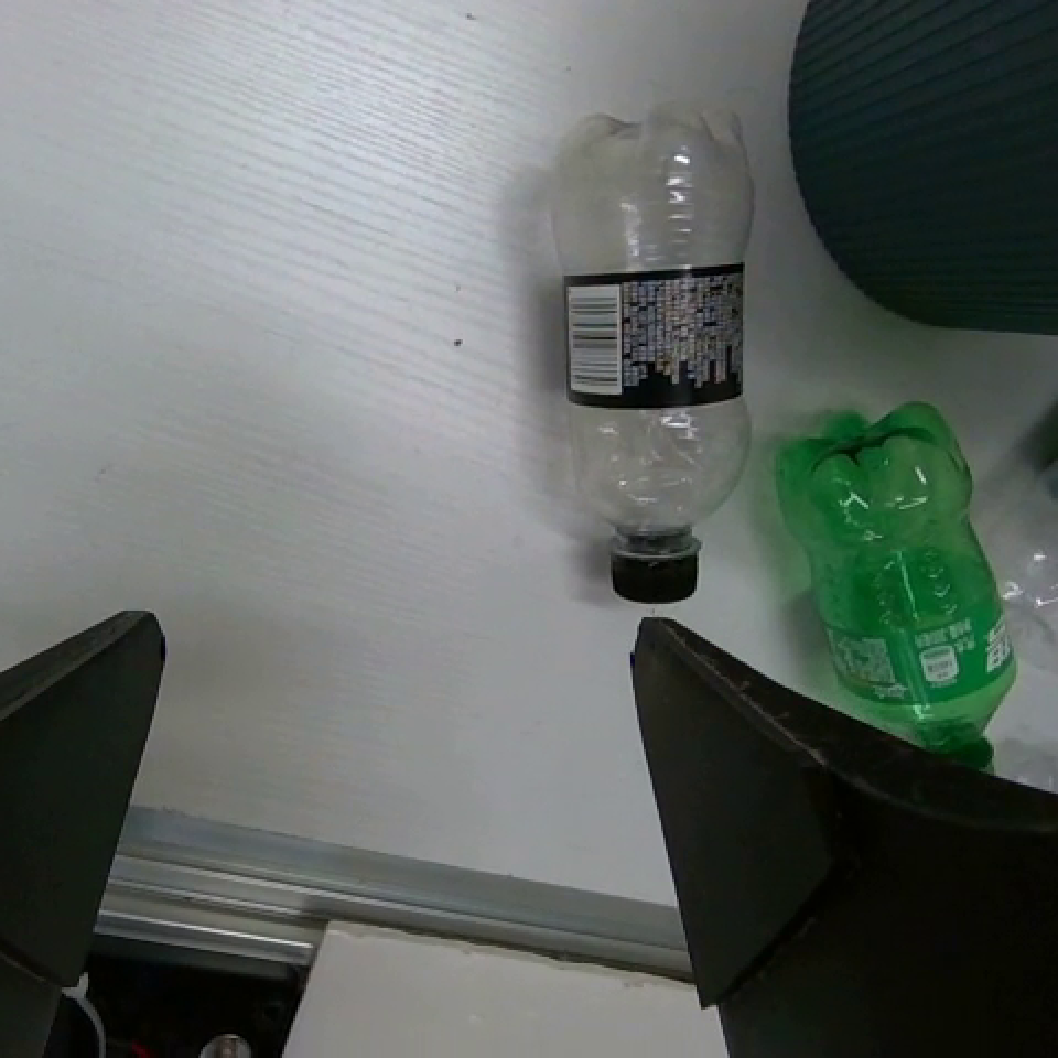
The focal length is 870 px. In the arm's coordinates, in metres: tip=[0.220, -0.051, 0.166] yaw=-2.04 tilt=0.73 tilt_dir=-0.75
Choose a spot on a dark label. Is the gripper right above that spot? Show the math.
Dark label: pixel (653, 336)
Where the gripper would land: (303, 501)
Gap right in the picture ≈ 0.099 m
Gap up in the picture ≈ 0.056 m
Picture right, in the arm's axes = (cos(yaw), sin(yaw)) = (cos(-2.04), sin(-2.04)) = (-0.452, -0.892)
Picture up, in the arm's axes = (-sin(yaw), cos(yaw)) = (0.892, -0.452)
Move = gap right × picture right + gap up × picture up = 0.099 × (-0.452, -0.892) + 0.056 × (0.892, -0.452) = (0.005, -0.114) m
New position = tip + move = (0.220, -0.051) + (0.005, -0.114) = (0.225, -0.165) m
Distance to move = √(0.005² + (-0.114)²) = 0.114 m
Lined up (within 0.02 m)? 0.114 ≥ 0.02, so no
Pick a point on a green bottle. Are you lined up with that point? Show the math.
Green bottle: pixel (873, 497)
Where the gripper would land: (303, 501)
Gap right in the picture ≈ 0.185 m
Gap up in the picture ≈ 0.004 m
Picture right, in the arm's axes = (cos(yaw), sin(yaw)) = (cos(-2.04), sin(-2.04)) = (-0.452, -0.892)
Picture up, in the arm's axes = (-sin(yaw), cos(yaw)) = (0.892, -0.452)
Move = gap right × picture right + gap up × picture up = 0.185 × (-0.452, -0.892) + 0.004 × (0.892, -0.452) = (-0.080, -0.167) m
New position = tip + move = (0.220, -0.051) + (-0.080, -0.167) = (0.140, -0.218) m
Distance to move = √((-0.080)² + (-0.167)²) = 0.185 m
Lined up (within 0.02 m)? 0.185 ≥ 0.02, so no
